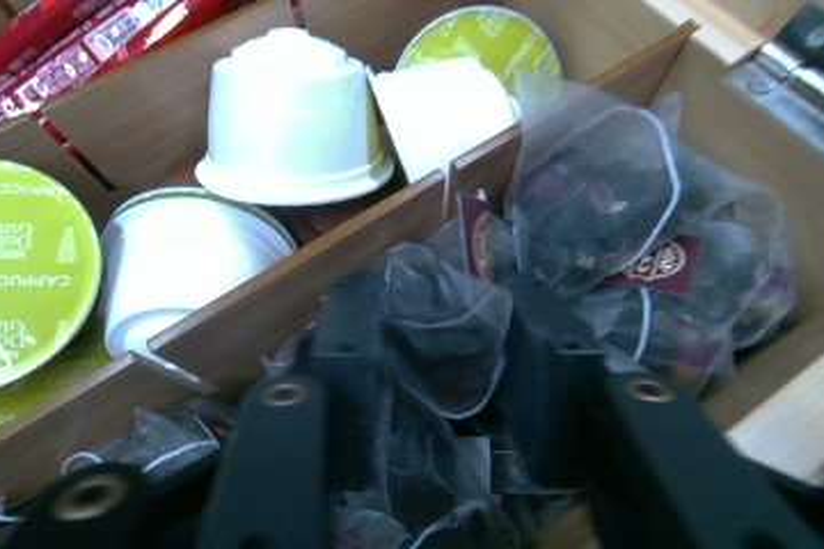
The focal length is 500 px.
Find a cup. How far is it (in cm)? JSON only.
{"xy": [294, 154], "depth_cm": 11.6}
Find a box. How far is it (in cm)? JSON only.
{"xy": [648, 49], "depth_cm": 11.4}
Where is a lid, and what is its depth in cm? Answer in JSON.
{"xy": [3, 250], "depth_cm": 10.8}
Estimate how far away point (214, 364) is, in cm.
10.5
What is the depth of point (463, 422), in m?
0.081
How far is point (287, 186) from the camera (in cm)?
11.6
